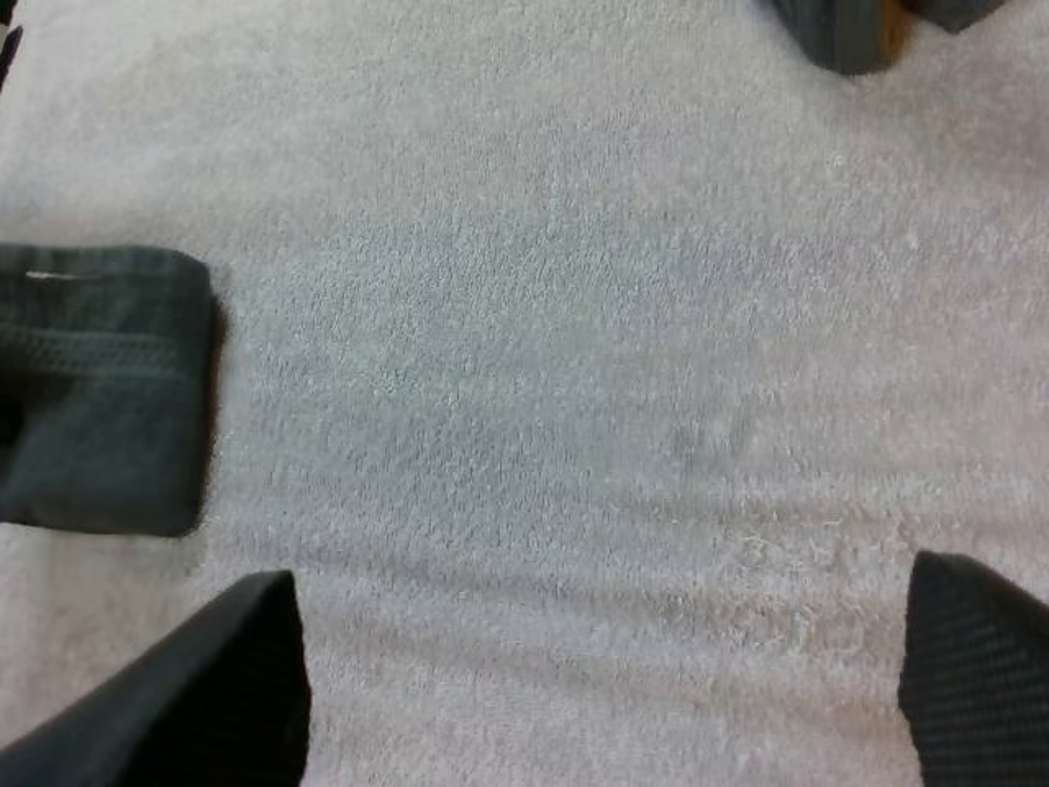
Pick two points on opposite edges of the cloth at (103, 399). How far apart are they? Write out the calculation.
Actual span ≈ 15.7 cm
Endpoints: (102, 532), (106, 249)
Span in the image = √((106 − 102)² + (532 − 249)²) = 283 px
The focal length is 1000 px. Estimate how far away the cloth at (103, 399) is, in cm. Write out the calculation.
Depth = focal length × actual span / span in the image = 1000 × 15.7 / 283 = 55.5 cm
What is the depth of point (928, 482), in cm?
35.2
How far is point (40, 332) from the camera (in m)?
0.549
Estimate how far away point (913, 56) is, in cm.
41.1
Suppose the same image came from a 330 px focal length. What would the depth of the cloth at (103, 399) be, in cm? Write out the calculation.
Depth = focal length × actual span / span in the image = 330 × 15.7 / 283 = 18.3 cm
